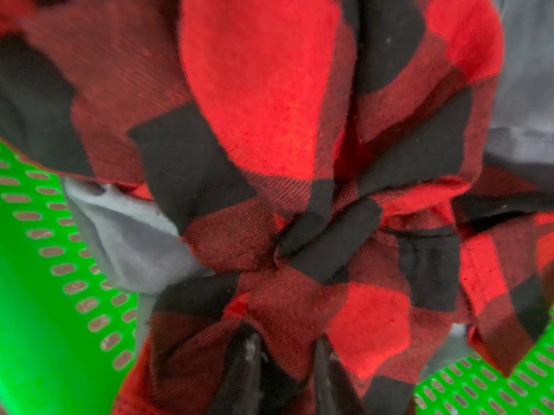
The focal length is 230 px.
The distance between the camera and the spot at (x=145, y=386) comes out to seven centimetres.
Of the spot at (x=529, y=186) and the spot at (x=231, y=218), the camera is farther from the spot at (x=529, y=186).
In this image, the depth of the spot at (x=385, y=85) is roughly eight centimetres.
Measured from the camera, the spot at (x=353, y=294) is nine centimetres away.
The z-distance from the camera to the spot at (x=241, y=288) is nine centimetres.
